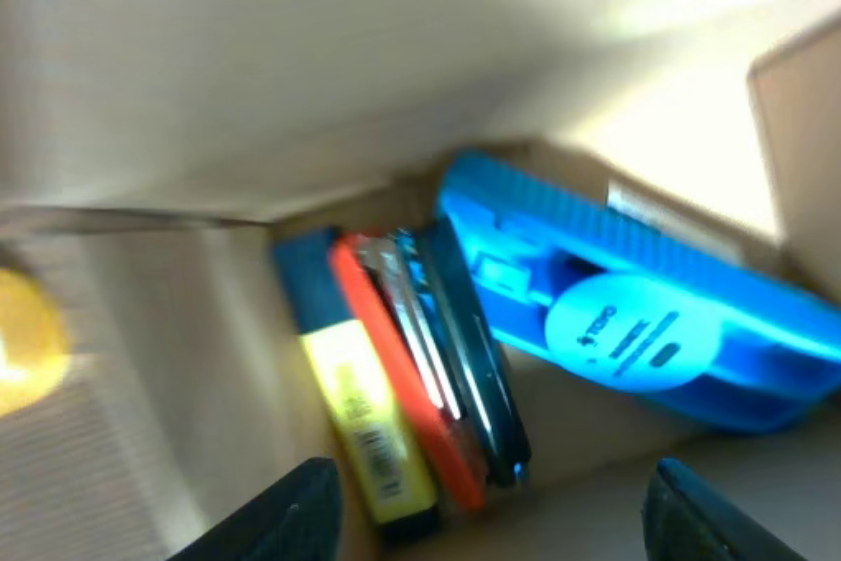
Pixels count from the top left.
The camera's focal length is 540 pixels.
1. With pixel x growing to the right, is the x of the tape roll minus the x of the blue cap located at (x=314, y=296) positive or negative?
Negative.
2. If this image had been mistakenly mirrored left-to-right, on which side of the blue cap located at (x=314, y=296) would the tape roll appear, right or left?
Right.
